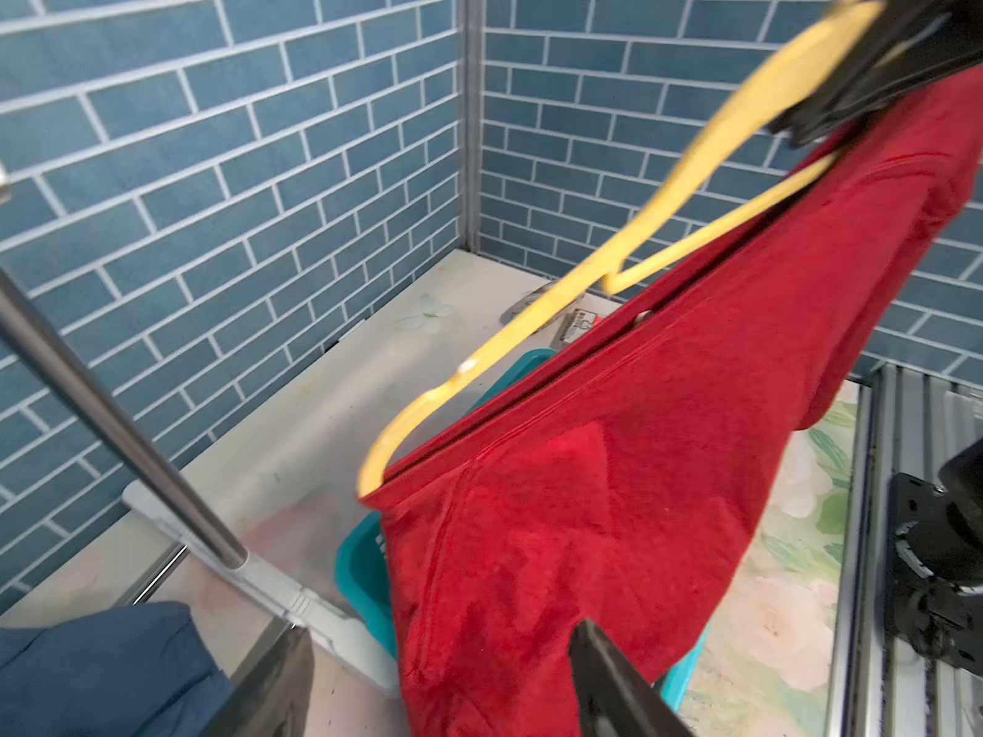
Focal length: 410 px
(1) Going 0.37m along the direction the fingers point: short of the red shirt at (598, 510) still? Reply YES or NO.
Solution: NO.
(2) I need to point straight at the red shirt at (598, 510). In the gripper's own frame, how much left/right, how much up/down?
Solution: 0.111m to the right, 0.111m down.
